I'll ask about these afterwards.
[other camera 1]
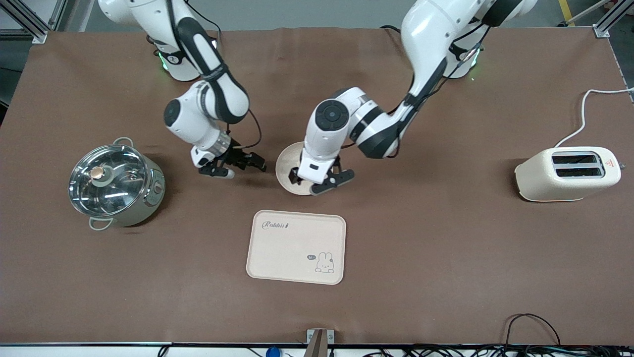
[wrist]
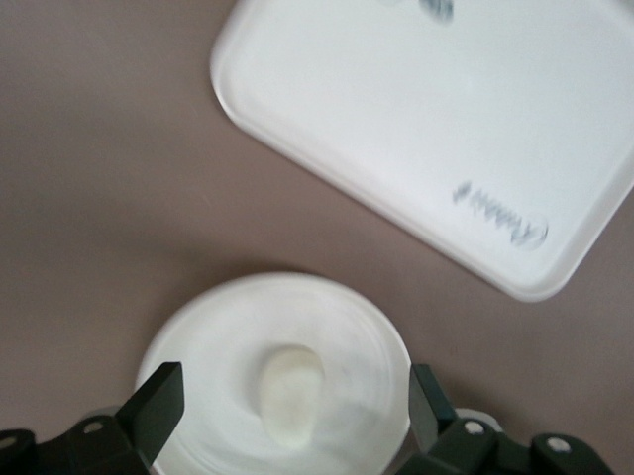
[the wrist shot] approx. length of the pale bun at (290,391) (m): 0.078
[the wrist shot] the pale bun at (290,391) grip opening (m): 0.046
